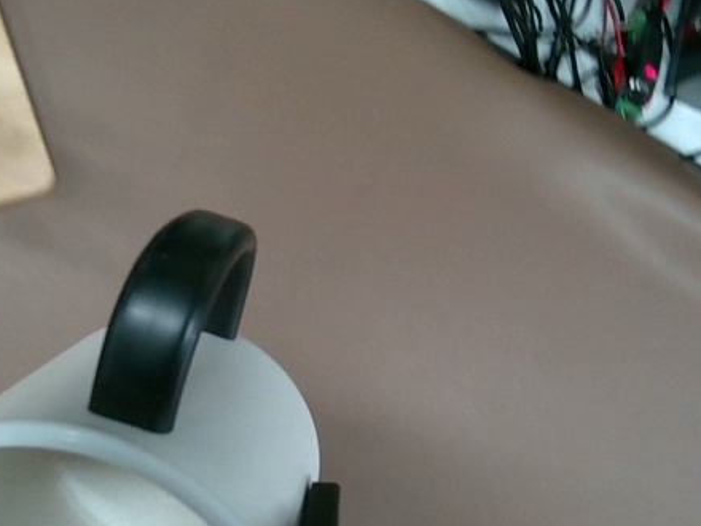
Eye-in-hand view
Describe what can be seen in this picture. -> A smooth brown surface fills most of the view, with part of a white container with black fittings at the lower left. The rounded corner of a light tan, flat object shows at the left edge. Beyond the brown surface, at the top right, there are dark and red wires and a small glowing light.
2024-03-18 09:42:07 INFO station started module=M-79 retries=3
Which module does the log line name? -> The log line names module M-79.
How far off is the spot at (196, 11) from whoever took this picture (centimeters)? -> 49.3
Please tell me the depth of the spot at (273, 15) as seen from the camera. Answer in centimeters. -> 51.2
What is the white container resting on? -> It is resting on a plain brown surface.
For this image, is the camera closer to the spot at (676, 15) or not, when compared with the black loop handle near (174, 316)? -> Nope
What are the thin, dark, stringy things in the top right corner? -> They are a bunch of cables.
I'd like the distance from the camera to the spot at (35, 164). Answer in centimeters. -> 43.9
